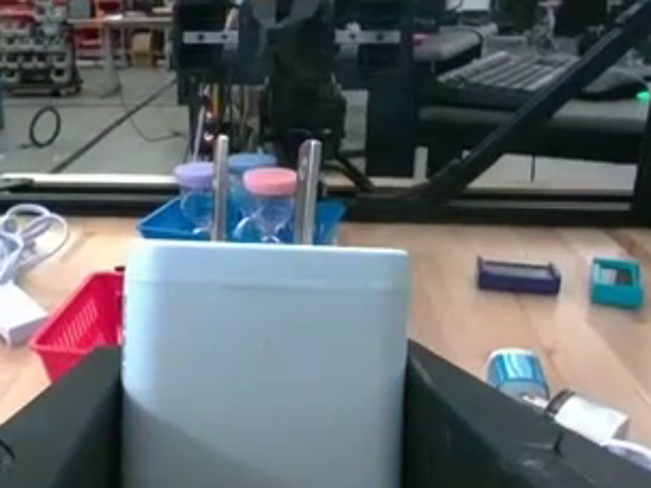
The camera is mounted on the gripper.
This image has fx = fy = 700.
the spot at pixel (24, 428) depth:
7 centimetres
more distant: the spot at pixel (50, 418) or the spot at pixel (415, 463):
the spot at pixel (415, 463)
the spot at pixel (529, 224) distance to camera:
77 centimetres
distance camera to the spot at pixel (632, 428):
43 centimetres
